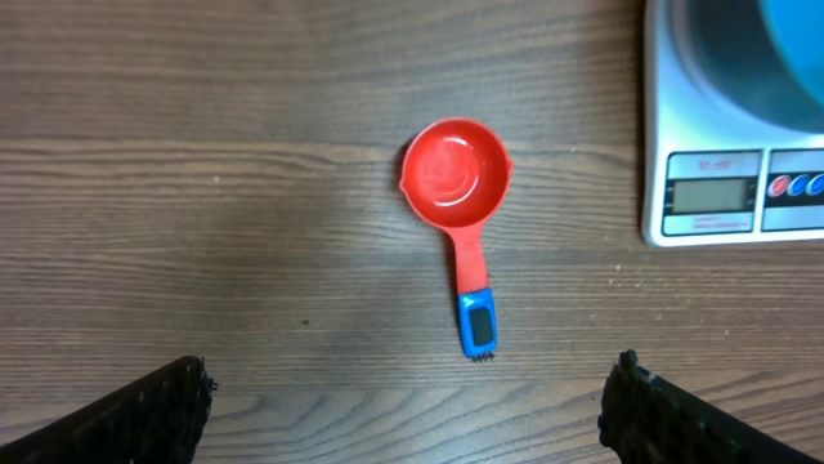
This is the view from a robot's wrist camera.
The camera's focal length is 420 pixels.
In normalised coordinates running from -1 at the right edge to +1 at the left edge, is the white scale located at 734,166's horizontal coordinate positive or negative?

negative

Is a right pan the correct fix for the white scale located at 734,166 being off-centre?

yes

